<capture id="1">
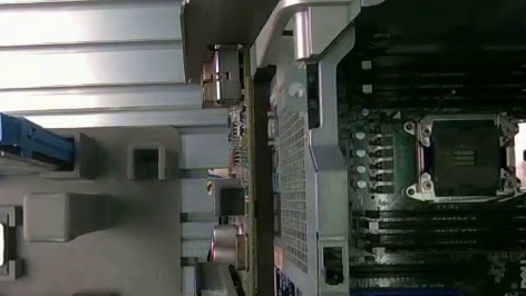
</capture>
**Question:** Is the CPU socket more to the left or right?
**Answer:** Right.

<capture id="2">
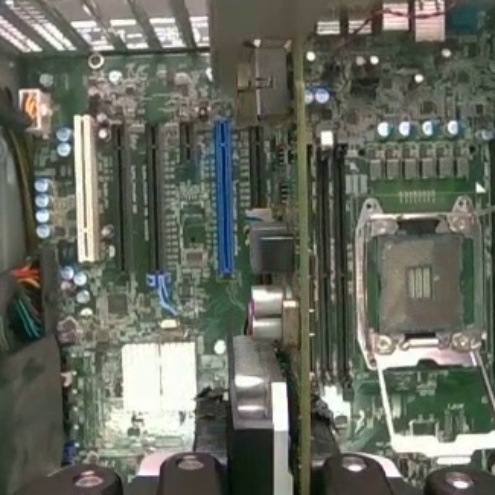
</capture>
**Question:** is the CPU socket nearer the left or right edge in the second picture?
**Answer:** Right.

